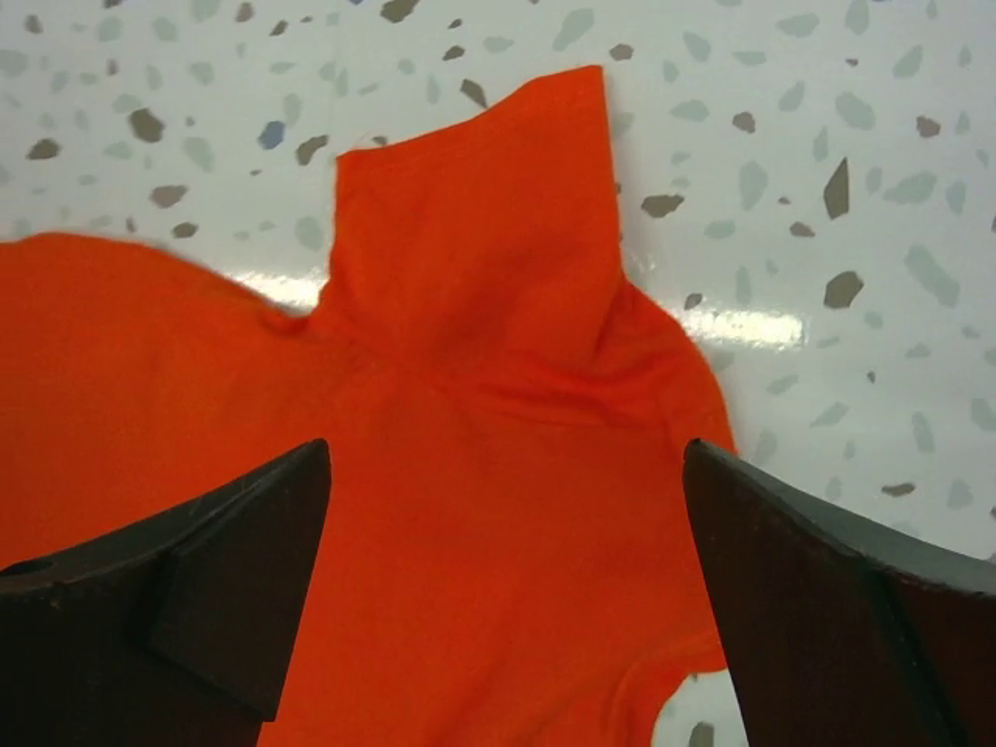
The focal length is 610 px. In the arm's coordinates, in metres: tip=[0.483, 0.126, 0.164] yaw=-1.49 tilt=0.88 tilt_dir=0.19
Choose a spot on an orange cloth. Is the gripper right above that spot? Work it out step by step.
Orange cloth: pixel (506, 403)
Where the gripper would land: (550, 417)
Error right in the picture ~ -0.022 m
Error up in the picture ~ 0.007 m
Picture right, in the arm's axes = (cos(yaw), sin(yaw)) = (cos(-1.49), sin(-1.49)) = (0.081, -0.997)
Picture up, in the arm's axes = (-sin(yaw), cos(yaw)) = (0.997, 0.081)
Move = error right * picture right + error up * picture up = -0.022 * (0.081, -0.997) + 0.007 * (0.997, 0.081) = (0.005, 0.023) m
Target = tip + move = (0.483, 0.126) + (0.005, 0.023) = (0.488, 0.149) m
Distance to move = sqrt(0.005**2 + 0.023**2) = 0.024 m
Lined up (within 0.02 m)? 0.024 >= 0.02, so no
